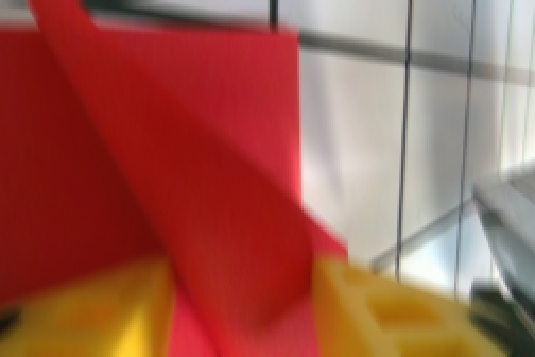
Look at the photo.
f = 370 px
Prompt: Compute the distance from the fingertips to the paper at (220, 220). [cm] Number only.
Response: 2.0

